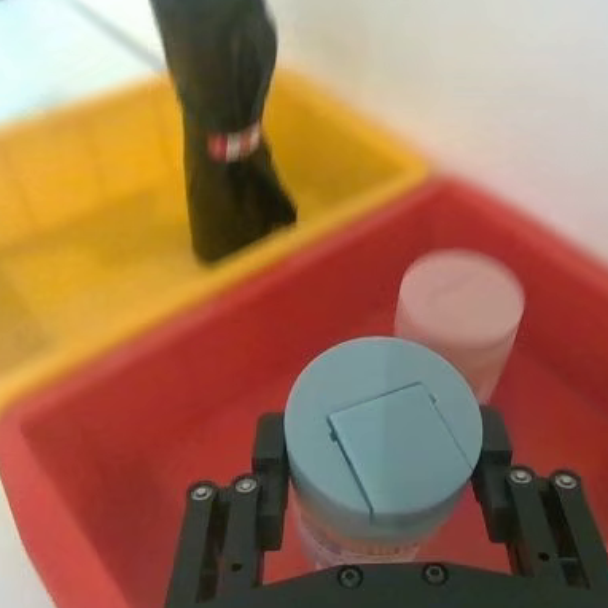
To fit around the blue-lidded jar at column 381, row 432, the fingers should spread 1.9 inches.
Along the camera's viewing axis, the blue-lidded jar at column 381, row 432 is 6.1 inches out.
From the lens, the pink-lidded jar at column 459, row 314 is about 9.4 inches away.
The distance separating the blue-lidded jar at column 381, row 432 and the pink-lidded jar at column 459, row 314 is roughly 3.7 inches.
